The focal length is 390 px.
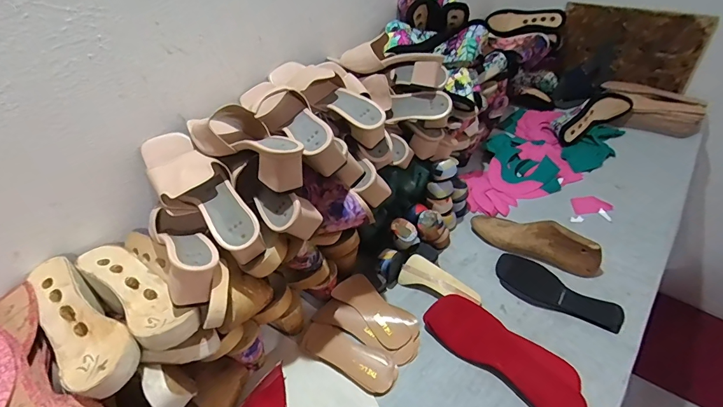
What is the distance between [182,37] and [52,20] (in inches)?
6.40

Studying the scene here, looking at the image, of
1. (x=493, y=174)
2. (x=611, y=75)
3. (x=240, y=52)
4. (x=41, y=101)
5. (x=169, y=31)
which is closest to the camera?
(x=41, y=101)

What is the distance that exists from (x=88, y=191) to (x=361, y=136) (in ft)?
1.38

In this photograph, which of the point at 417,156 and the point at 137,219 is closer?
the point at 137,219

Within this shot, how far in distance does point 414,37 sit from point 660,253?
26.82 inches

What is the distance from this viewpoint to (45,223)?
0.53 meters

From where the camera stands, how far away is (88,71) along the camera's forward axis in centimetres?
50.1

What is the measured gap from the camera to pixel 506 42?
1175 millimetres

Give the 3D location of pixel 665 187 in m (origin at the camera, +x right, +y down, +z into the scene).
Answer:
(0.720, -0.037, 0.918)

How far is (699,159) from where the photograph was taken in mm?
1045

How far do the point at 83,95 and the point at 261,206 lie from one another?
0.880 ft

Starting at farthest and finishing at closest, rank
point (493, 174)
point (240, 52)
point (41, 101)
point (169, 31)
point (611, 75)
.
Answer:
point (611, 75), point (493, 174), point (240, 52), point (169, 31), point (41, 101)

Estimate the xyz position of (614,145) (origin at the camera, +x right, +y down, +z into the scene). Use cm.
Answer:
(68.4, -15.8, 104.8)

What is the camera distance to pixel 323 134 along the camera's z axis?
55.9 centimetres

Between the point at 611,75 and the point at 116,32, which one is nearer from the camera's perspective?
the point at 116,32

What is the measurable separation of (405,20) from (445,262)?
0.57 m

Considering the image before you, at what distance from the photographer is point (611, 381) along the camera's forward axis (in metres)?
0.58

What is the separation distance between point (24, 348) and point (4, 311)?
7.6 cm

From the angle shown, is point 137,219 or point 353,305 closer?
point 137,219

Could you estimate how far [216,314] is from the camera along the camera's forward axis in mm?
477

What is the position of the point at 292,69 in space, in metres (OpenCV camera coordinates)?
(-0.128, -0.249, 0.720)

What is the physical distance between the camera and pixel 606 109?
1.05m

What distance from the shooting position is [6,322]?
48.7 cm
